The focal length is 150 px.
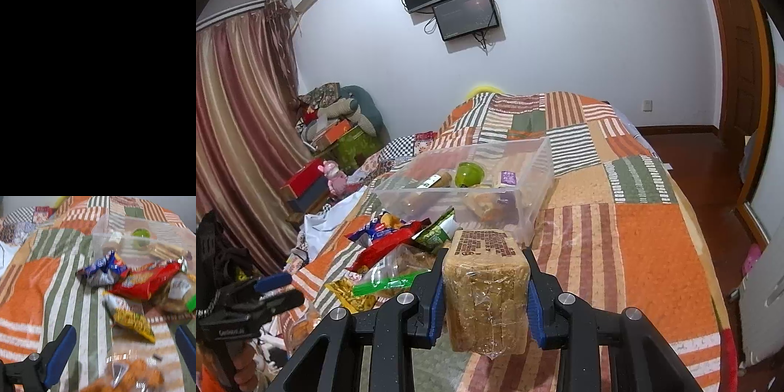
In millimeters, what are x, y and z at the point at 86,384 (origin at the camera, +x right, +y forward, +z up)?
(-18, 148, -104)

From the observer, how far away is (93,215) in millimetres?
550

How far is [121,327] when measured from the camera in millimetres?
200

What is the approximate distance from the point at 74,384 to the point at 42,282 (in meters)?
0.188

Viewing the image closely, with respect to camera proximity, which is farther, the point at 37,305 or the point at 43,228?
the point at 43,228

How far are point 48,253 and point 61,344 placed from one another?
293 millimetres

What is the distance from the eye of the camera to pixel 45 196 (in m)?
1.262

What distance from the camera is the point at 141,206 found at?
26.77 inches

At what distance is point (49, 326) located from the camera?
0.202 m

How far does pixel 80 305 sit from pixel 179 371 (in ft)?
0.568

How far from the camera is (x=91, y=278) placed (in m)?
0.238

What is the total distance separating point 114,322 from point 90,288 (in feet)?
0.265

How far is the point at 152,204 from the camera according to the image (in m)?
0.710

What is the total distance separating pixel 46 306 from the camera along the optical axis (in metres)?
0.224

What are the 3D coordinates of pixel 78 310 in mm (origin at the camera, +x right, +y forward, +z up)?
(-31, 226, -25)

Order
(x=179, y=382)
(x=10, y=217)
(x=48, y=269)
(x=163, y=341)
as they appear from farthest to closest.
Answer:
(x=10, y=217)
(x=48, y=269)
(x=163, y=341)
(x=179, y=382)

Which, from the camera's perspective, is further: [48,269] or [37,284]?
[48,269]

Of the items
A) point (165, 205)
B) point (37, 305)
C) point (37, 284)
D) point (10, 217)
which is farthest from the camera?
point (165, 205)

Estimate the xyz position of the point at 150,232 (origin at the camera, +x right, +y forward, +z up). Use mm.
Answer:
(143, 375, 177)

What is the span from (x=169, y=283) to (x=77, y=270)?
16.7 centimetres

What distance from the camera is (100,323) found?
0.679ft

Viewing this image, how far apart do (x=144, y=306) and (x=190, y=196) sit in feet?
6.474

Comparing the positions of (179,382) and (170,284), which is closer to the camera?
(179,382)
